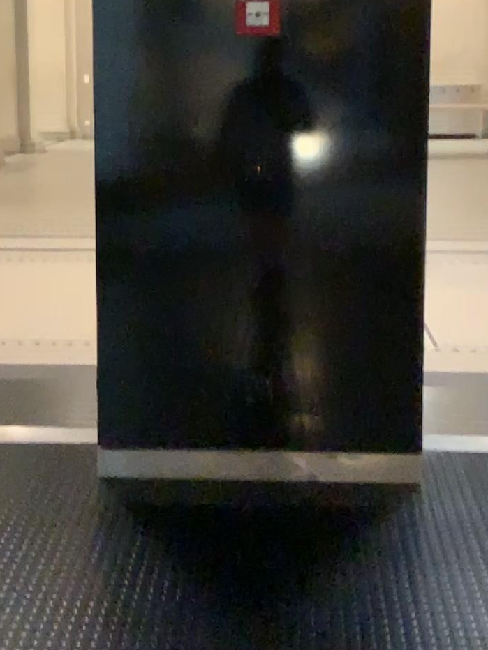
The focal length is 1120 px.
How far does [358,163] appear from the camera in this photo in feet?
11.1

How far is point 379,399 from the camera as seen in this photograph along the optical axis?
354 cm

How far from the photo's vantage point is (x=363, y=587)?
3010 millimetres

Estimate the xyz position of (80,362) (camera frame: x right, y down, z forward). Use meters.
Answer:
(-0.68, 0.15, 4.72)

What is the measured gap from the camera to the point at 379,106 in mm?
3335

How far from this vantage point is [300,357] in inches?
138

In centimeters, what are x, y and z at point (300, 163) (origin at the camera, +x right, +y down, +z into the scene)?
(17, -49, 338)

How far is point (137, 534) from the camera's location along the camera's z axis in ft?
10.7

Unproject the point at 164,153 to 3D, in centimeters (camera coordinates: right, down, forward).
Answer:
(-24, -52, 338)

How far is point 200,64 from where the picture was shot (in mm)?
3324

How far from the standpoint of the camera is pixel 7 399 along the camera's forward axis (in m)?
4.59

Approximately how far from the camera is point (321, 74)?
3.32 m
